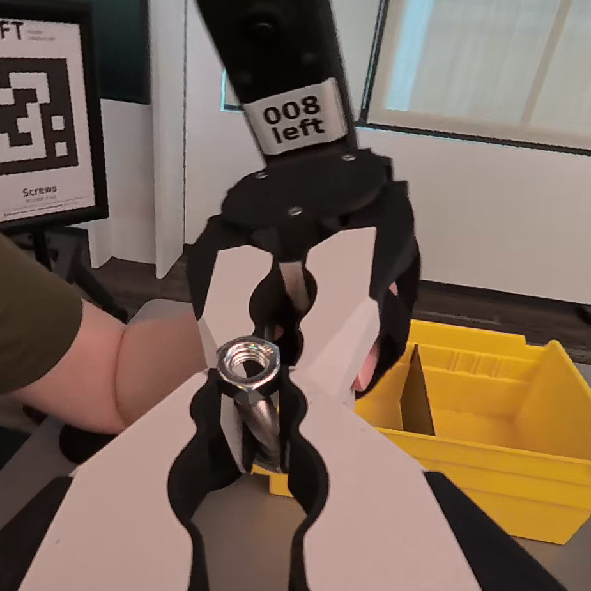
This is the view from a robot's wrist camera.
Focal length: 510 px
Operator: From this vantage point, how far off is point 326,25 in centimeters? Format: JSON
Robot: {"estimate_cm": 21.5}
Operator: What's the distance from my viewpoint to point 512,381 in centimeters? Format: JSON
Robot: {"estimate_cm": 58.7}
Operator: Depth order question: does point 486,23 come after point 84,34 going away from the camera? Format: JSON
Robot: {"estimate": true}
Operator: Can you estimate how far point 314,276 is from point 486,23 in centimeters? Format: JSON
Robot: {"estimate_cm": 288.9}
